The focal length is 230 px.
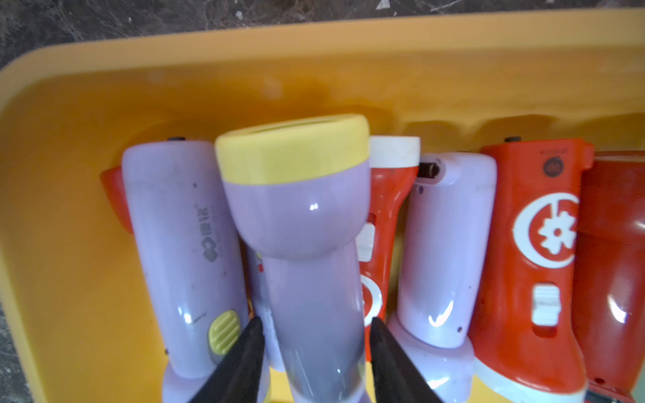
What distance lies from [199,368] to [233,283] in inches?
1.23

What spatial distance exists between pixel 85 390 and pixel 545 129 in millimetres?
260

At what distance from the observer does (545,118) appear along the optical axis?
110mm

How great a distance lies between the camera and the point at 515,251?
0.338ft

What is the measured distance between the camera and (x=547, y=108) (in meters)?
0.105

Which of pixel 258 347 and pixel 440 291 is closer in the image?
pixel 258 347

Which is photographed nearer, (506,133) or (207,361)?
(207,361)

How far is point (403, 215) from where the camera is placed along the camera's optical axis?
0.122 metres

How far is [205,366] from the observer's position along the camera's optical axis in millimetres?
87

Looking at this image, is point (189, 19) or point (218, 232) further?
point (189, 19)

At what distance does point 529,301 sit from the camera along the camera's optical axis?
10.2cm

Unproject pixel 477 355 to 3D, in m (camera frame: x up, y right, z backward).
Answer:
(-0.074, 0.082, -0.115)

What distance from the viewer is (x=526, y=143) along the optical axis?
98 mm

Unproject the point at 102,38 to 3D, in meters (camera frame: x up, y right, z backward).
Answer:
(0.090, -0.127, -0.134)

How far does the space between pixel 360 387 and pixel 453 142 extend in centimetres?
11.5

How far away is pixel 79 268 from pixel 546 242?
0.710 ft

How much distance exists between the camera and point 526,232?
10.0 centimetres

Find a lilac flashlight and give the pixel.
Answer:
(297,210)
